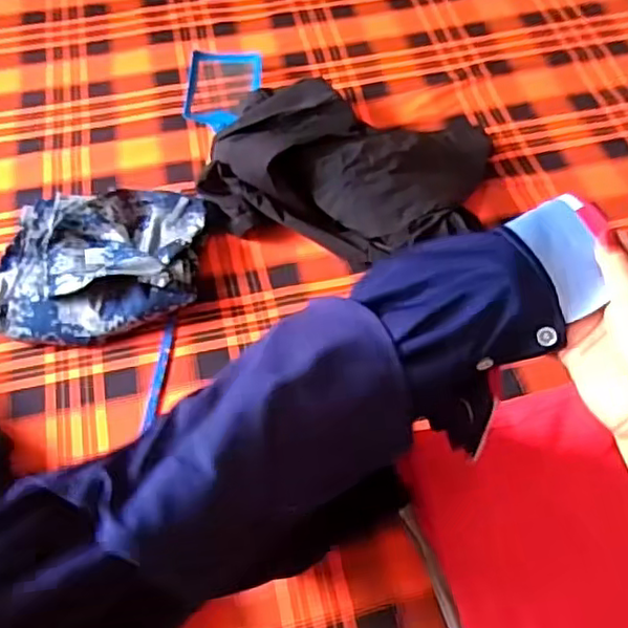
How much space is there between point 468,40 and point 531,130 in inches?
10.17

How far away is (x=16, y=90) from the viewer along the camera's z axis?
1176 mm

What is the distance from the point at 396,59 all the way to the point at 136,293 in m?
0.658

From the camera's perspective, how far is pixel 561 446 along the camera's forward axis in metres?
0.742

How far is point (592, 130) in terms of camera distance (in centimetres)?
109.4

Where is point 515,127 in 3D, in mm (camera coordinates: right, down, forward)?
(329, -305, 1092)

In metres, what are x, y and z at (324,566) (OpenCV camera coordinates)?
(0.012, 0.275, 0.738)

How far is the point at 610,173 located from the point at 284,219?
52.2 centimetres

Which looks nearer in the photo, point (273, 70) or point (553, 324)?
point (553, 324)

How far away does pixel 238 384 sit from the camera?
422 millimetres

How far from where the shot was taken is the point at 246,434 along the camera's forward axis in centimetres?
39.3

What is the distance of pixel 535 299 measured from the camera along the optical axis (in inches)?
16.49

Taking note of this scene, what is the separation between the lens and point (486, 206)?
3.322ft

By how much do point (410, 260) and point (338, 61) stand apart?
86.5 centimetres

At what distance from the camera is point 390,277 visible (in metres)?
0.451

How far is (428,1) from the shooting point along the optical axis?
4.240 ft

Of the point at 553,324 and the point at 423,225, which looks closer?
the point at 553,324

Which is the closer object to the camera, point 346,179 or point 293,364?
point 293,364

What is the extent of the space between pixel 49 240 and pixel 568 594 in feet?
2.541

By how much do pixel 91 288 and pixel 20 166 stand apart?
0.335 metres

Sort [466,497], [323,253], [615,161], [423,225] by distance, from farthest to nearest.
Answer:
1. [615,161]
2. [323,253]
3. [423,225]
4. [466,497]

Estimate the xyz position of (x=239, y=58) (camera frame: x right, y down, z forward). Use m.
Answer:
(-0.133, -0.458, 1.200)

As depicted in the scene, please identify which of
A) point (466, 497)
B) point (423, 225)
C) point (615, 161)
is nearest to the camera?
point (466, 497)
